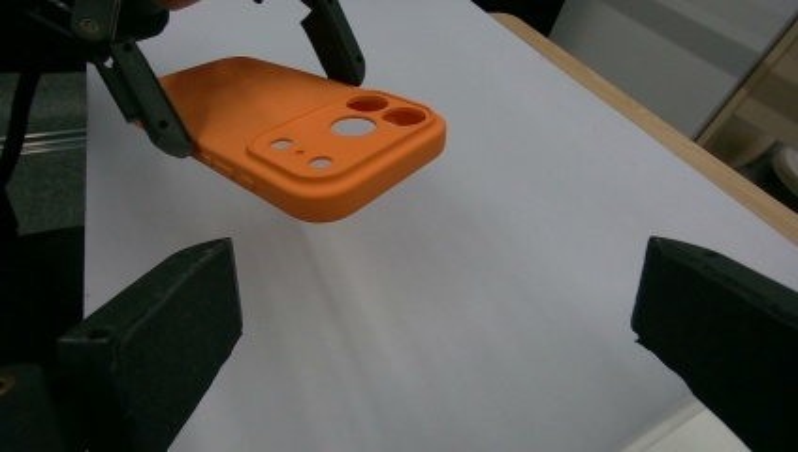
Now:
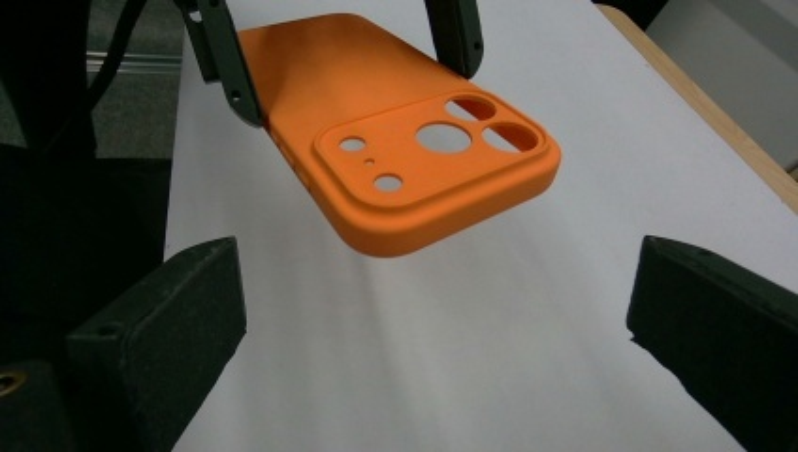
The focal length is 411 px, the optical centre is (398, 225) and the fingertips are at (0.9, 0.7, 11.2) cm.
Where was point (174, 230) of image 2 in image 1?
[91, 278]
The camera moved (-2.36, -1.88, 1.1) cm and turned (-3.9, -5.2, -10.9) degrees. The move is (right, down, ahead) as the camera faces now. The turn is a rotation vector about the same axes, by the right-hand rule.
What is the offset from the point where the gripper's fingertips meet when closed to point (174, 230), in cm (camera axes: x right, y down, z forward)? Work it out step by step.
Same point in image 1: (91, 278)
Lens distortion: small
Corrected for the turn = (91, 278) rotated by (3.9, 5.2, 10.9) degrees = (144, 196)
Shift in y = 196 - 230 = -34 px
Pixels from centre = 196 - 225 = -29 px
Depth = (focal length * move down - pixels from centre * move ahead) / shift = (411 * (-1.88) - (-29) * 1.1) / (-34) = (-772.68 - (-31.9)) / (-34) = -740.78 / (-34) = 21.8 cm
Right of the camera = (x - centre x) * depth / focal length = (174 - 398) * 21.8 / 411 = -11.9 cm
Down from the camera = (y - centre y) * depth / focal length = (230 - 225) * 21.8 / 411 = 0.3 cm
From the fingertips = (right, down, depth) - fingertips = (-11.9, 0.3, 21.8) - (0.9, 0.7, 11.2) = (-12.8, -0.4, 10.6) cm
If I closed now, would that point be between the fingertips? no
